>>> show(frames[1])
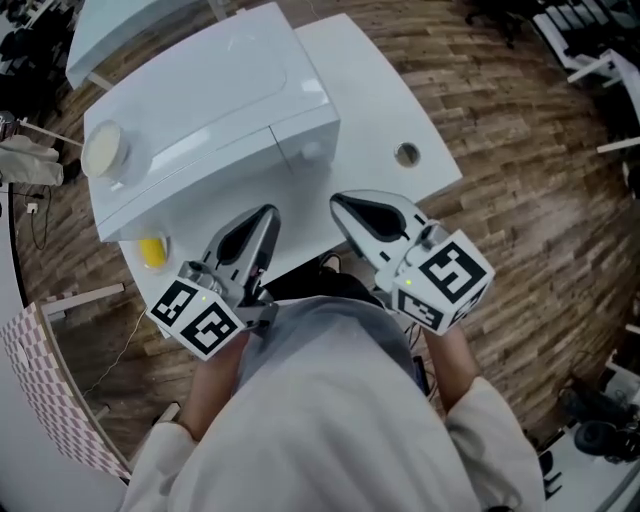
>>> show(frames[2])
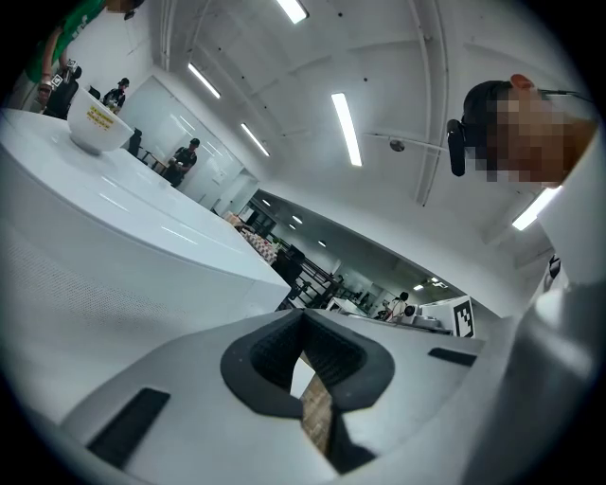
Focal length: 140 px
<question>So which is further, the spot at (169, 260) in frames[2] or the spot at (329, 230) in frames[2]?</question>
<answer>spot at (329, 230) in frames[2]</answer>
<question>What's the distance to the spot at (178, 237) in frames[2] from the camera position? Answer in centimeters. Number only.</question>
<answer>13</answer>
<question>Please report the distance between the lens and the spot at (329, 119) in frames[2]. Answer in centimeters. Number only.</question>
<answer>253</answer>
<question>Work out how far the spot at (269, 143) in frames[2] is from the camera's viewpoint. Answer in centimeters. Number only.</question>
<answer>459</answer>
